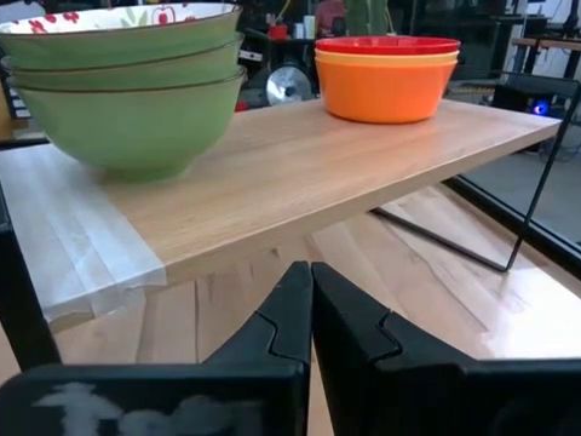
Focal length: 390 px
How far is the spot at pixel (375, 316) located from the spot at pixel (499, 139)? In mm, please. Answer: Somewhere around 265 mm.
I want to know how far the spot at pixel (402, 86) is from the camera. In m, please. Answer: I'd estimate 0.30 m.
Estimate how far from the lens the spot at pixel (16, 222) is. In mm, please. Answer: It's roughly 174 mm from the lens.
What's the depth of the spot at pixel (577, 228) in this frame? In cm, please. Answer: Around 226 cm.
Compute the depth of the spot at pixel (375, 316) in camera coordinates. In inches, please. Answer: That's 3 in.
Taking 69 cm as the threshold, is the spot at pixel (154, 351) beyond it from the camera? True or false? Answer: False.
